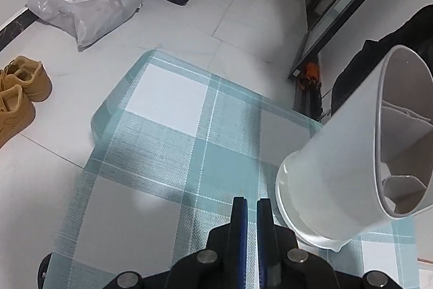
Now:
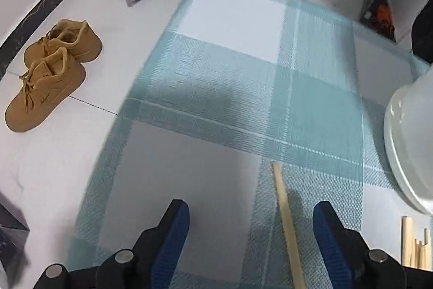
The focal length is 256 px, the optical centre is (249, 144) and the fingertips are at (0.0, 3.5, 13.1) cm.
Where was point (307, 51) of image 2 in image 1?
[220, 125]
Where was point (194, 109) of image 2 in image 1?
[134, 169]
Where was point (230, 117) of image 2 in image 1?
[159, 176]
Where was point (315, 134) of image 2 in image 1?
[221, 189]
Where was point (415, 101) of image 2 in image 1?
[297, 165]
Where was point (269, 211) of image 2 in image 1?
[186, 243]
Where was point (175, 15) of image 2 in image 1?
[124, 91]
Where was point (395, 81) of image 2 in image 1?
[292, 146]
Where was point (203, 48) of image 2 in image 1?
[142, 123]
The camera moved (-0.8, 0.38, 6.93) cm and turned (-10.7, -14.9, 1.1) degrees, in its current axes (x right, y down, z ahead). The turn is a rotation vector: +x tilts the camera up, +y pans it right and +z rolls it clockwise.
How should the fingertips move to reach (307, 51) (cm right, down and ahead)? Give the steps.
Match in image 1: (220, 125)
Lens distortion: too large to triangulate
Depth ≈ 18.6 cm
Right of the camera ≈ 4.4 cm
Down from the camera ≈ -7.2 cm
From the fingertips = (right, down, depth) − fingertips = (4.4, -7.2, 18.6) − (0.0, 3.5, 13.1) = (4.4, -10.7, 5.5) cm
Would the fingertips close on that exact spot? no
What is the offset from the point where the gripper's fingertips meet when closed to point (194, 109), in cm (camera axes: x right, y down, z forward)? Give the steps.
Match in image 1: (134, 169)
Lens distortion: too large to triangulate
Depth ≈ 14.3 cm
Right of the camera = (x − centre x) × depth / focal length = (194 − 249) × 14.3 / 256 = -3.1 cm
Down from the camera = (y − centre y) × depth / focal length = (109 − 144) × 14.3 / 256 = -2.0 cm
From the fingertips = (right, down, depth) − fingertips = (-3.1, -2.0, 14.3) − (0.0, 3.5, 13.1) = (-3.1, -5.5, 1.2) cm
Would the fingertips close on that exact spot? no
